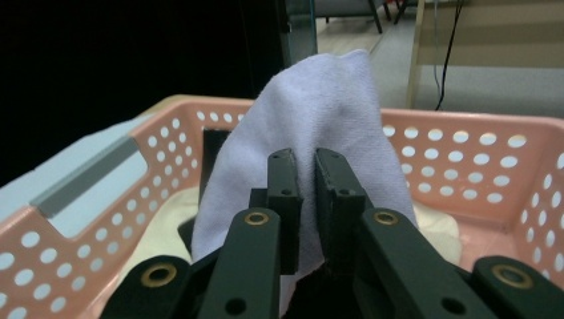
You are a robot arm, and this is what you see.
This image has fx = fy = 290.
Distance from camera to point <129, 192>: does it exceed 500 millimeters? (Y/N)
N
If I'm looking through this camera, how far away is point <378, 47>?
Maybe 2528 millimeters.
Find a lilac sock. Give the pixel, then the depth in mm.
<313, 126>, 110 millimeters
